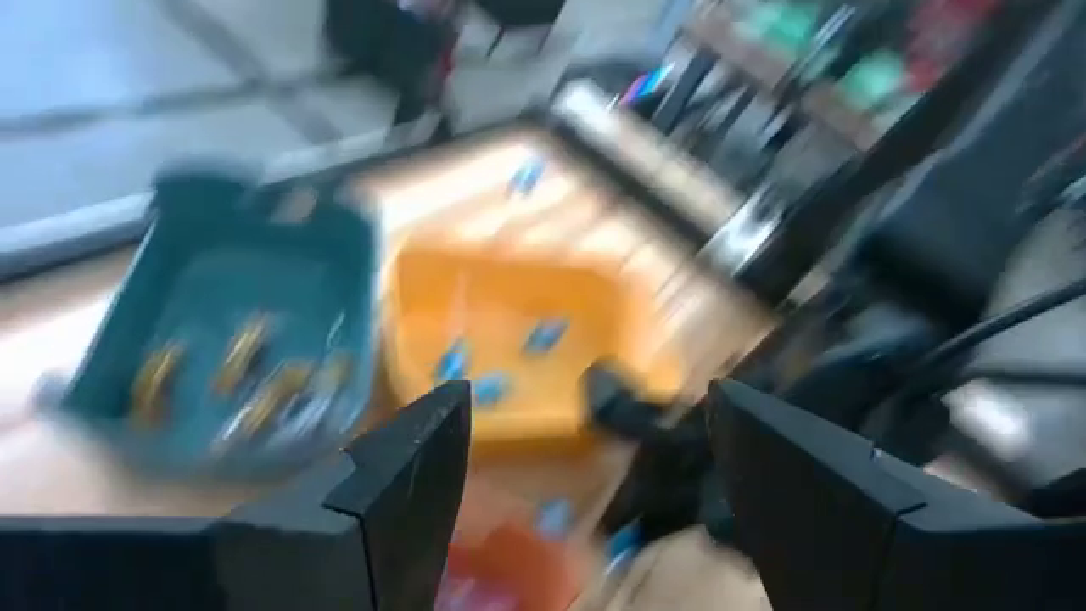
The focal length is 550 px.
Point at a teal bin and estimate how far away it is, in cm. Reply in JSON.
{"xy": [258, 252], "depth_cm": 42.3}
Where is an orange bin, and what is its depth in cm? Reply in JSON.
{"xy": [472, 294], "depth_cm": 44.6}
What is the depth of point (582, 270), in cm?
45.9
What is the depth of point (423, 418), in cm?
8.5
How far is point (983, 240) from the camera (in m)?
0.274
